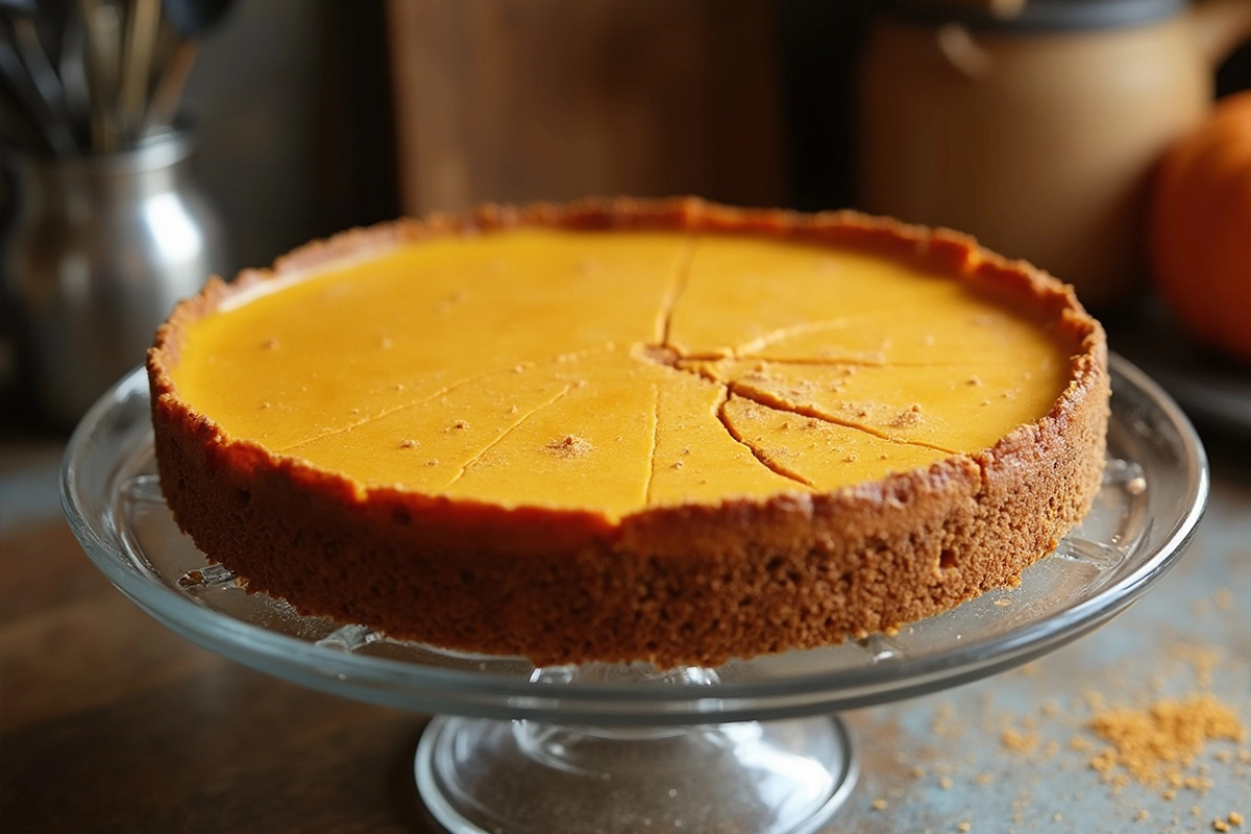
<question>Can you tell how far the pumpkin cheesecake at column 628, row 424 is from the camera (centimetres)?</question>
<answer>approximately 56.9 centimetres</answer>
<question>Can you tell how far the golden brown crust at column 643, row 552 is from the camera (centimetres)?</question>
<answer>approximately 50.9 centimetres</answer>
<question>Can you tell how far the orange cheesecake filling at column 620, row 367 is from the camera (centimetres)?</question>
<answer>approximately 60.8 centimetres</answer>
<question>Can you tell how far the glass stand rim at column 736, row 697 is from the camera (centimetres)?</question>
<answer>approximately 49.8 centimetres</answer>
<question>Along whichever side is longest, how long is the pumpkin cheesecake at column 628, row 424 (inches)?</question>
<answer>approximately 9.5 inches</answer>
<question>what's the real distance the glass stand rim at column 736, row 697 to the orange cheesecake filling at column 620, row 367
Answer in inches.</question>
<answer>approximately 5.4 inches</answer>
